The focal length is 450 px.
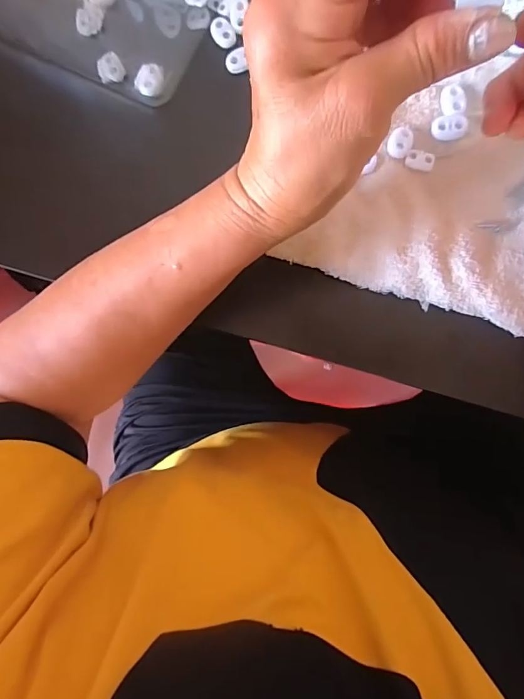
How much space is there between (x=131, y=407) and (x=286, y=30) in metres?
0.439

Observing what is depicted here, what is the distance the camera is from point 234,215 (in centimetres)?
21.9

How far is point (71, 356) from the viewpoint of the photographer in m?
0.254

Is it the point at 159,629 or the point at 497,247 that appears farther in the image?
the point at 497,247

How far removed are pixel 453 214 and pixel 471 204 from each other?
0.014 m

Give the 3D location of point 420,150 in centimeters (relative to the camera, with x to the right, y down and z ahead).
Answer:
(10.6, -13.3, 29.8)

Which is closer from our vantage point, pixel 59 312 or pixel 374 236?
pixel 59 312

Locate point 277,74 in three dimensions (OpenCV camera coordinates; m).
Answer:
(0.006, -0.103, 0.166)

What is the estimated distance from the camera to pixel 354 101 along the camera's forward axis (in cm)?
16.7

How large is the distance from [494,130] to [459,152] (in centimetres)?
6.7

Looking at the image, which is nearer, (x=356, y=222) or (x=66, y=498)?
(x=66, y=498)

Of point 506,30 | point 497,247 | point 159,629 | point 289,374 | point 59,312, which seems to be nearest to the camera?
point 506,30

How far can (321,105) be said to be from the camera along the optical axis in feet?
0.560

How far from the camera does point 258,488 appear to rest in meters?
0.269

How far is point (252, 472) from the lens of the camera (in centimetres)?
28.5

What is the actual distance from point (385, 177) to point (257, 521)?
23.1 cm

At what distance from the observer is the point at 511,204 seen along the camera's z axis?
0.290 meters

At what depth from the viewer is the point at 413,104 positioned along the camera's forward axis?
0.305m

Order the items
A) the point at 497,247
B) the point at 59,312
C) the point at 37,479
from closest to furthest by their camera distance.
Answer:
1. the point at 37,479
2. the point at 59,312
3. the point at 497,247

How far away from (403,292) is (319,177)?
0.129m

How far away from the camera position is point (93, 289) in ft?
0.819

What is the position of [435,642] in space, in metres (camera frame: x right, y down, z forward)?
(0.080, 0.135, 0.206)

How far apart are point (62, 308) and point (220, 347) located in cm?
31.8
